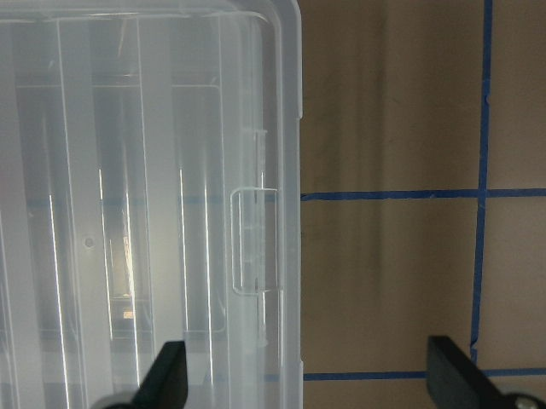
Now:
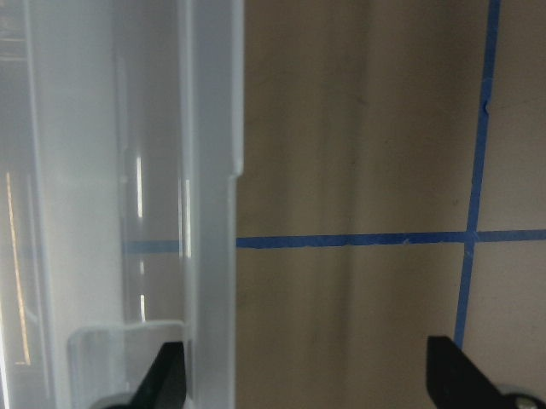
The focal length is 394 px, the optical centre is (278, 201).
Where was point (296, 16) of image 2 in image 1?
[348, 48]
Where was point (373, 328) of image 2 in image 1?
[410, 260]
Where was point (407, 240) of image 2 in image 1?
[432, 195]
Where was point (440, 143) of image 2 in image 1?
[453, 126]
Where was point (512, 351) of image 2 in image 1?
[524, 284]
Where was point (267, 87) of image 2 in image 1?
[331, 94]
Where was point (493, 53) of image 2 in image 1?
[489, 61]
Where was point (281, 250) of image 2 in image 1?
[342, 201]
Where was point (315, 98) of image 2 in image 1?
[362, 99]
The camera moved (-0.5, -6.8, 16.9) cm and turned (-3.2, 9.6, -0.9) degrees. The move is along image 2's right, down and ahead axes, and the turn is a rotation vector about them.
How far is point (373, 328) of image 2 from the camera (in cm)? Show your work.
Same point in image 1: (410, 260)
Lens distortion: small
Without the rotation = (410, 260) rotated by (3.2, -9.6, 0.9) degrees = (339, 237)
Parallax in y = 237 - 328 = -91 px
Pixels from centre = 237 - 201 = 36 px
Depth = (focal length * move down - pixels from centre * move ahead) / parallax = (394 * (-6.8) - 36 * 16.9) / (-91) = (-2679.2 - 608.4) / (-91) = -3287.6 / (-91) = 36.1 cm
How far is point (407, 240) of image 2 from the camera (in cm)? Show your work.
Same point in image 1: (432, 195)
Lens distortion: small
Without the rotation = (432, 195) rotated by (3.2, -9.6, 0.9) degrees = (360, 176)
Parallax in y = 176 - 240 = -64 px
Pixels from centre = 176 - 201 = -25 px
Depth = (focal length * move down - pixels from centre * move ahead) / parallax = (394 * (-6.8) - (-25) * 16.9) / (-64) = (-2679.2 - (-422.5)) / (-64) = -2256.7 / (-64) = 35.3 cm
